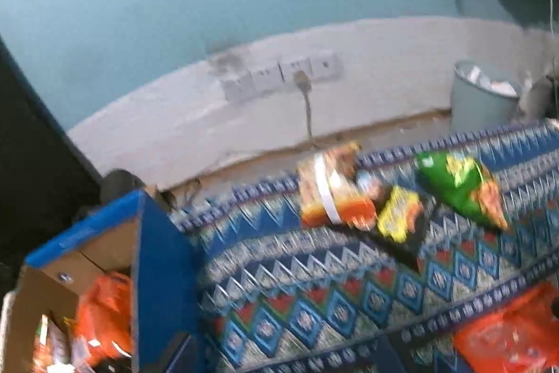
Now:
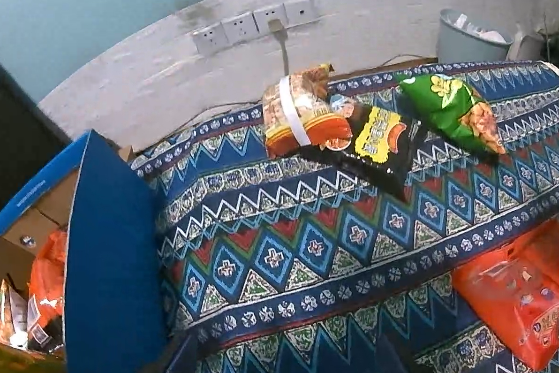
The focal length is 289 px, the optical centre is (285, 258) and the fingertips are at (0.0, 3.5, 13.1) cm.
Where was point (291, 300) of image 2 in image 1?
[320, 356]
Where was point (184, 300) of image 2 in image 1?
[225, 351]
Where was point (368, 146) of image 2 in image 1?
[389, 225]
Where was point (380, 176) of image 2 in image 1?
[398, 250]
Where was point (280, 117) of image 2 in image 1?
[316, 196]
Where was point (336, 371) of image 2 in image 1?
out of view
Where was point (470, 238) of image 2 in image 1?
[471, 303]
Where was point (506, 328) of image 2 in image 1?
out of view
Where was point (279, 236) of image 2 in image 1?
[311, 302]
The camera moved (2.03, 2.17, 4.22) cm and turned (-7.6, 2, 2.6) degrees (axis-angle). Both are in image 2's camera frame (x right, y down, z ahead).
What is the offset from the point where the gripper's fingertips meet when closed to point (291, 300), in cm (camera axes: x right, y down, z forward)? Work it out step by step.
In image 1: (320, 356)
Lens distortion: too large to triangulate
Depth by eye ≈ 20.6 cm
Right of the camera = (x - centre x) × depth / focal length = (291 - 285) × 20.6 / 289 = 0.4 cm
Down from the camera = (y - centre y) × depth / focal length = (300 - 258) × 20.6 / 289 = 3.0 cm
From the fingertips = (right, down, depth) - fingertips = (0.4, 3.0, 20.6) - (0.0, 3.5, 13.1) = (0.4, -0.5, 7.5) cm
Would the fingertips close on that exact spot? no
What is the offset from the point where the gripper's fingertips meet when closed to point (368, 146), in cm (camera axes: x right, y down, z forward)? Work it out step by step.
In image 1: (389, 225)
Lens distortion: too large to triangulate
Depth by eye ≈ 22.3 cm
Right of the camera ≈ 7.0 cm
Down from the camera ≈ -9.5 cm
From the fingertips = (right, down, depth) - fingertips = (7.0, -9.5, 22.3) - (0.0, 3.5, 13.1) = (7.0, -13.0, 9.2) cm
Would the fingertips close on that exact spot? no
